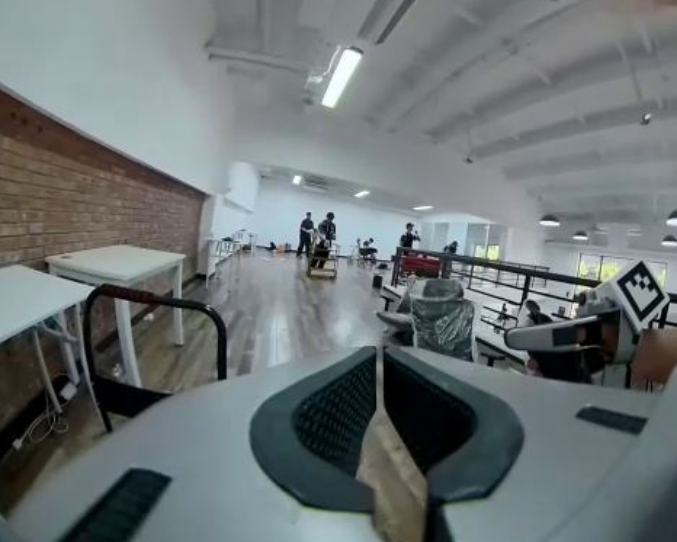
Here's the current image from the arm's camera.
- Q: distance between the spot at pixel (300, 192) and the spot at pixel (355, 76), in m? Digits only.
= 3.180
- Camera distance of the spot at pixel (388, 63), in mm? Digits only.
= 2046
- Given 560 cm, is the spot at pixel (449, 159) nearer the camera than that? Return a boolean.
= True
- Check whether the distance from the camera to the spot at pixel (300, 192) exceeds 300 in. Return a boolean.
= False
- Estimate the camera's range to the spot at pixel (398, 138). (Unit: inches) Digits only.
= 149.4
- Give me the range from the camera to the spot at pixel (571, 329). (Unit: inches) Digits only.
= 5.8
